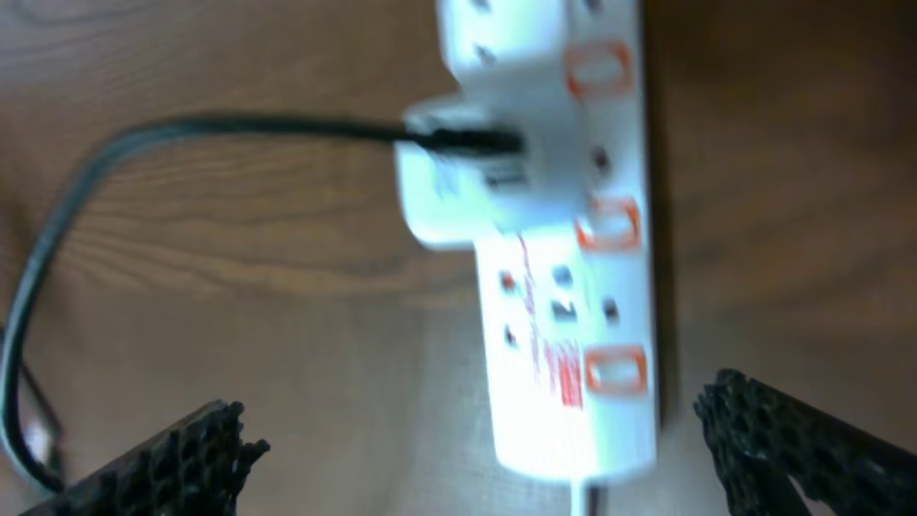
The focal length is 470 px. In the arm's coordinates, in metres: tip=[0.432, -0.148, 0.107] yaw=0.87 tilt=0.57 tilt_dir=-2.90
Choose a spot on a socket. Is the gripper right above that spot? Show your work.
Socket: at (563, 310)
Going straight down, the gripper lands at: (570, 324)
Offset right in the image ≈ -0.003 m
Offset up in the image ≈ 0.005 m
Image right, in the arm's axes = (cos(yaw), sin(yaw)) = (cos(0.87), sin(0.87)) = (0.645, 0.764)
Image up, in the arm's axes = (-sin(yaw), cos(yaw)) = (-0.764, 0.645)
Move = offset right × image right + offset up × image up = -0.003 × (0.645, 0.764) + 0.005 × (-0.764, 0.645) = (-0.006, 0.001) m
New position = tip + move = (0.432, -0.148) + (-0.006, 0.001) = (0.426, -0.147) m
Distance to move = √((-0.006)² + 0.001²) = 0.006 m
Lined up (within 0.02 m)? 0.006 < 0.02, so yes
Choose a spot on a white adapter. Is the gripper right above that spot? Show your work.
White adapter: at (459, 188)
Going straight down, the gripper lands at: (570, 324)
Offset right in the image ≈ -0.033 m
Offset up in the image ≈ 0.051 m
Image right, in the arm's axes = (cos(yaw), sin(yaw)) = (cos(0.87), sin(0.87)) = (0.645, 0.764)
Image up, in the arm's axes = (-sin(yaw), cos(yaw)) = (-0.764, 0.645)
Move = offset right × image right + offset up × image up = -0.033 × (0.645, 0.764) + 0.051 × (-0.764, 0.645) = (-0.060, 0.008) m
New position = tip + move = (0.432, -0.148) + (-0.060, 0.008) = (0.372, -0.140) m
Distance to move = √((-0.060)² + 0.008²) = 0.061 m
Lined up (within 0.02 m)? 0.061 ≥ 0.02, so no
